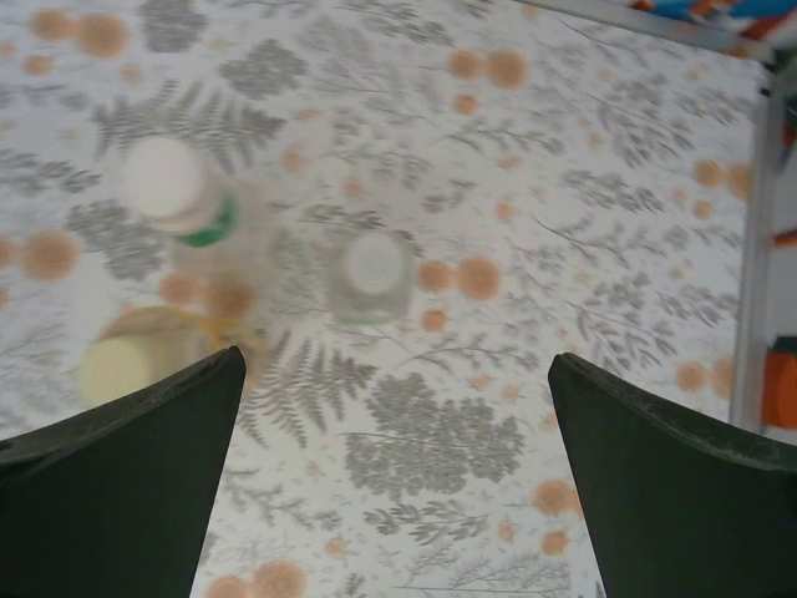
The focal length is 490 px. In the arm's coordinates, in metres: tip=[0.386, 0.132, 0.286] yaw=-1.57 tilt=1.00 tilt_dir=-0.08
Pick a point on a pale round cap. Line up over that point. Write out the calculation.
Pale round cap: at (375, 264)
Where the gripper would land: (363, 358)
Offset right in the image ≈ 0.000 m
Offset up in the image ≈ 0.052 m
Image right, in the arm's axes = (cos(yaw), sin(yaw)) = (cos(-1.57), sin(-1.57)) = (0.001, -1.000)
Image up, in the arm's axes = (-sin(yaw), cos(yaw)) = (1.000, 0.001)
Move = offset right × image right + offset up × image up = 0.000 × (0.001, -1.000) + 0.052 × (1.000, 0.001) = (0.052, 0.000) m
Goal = tip + move = (0.386, 0.132) + (0.052, 0.000) = (0.438, 0.132) m
Distance to move = √(0.052² + 0.000²) = 0.052 m
Lined up before moving (within 0.02 m)? 0.052 ≥ 0.02, so no
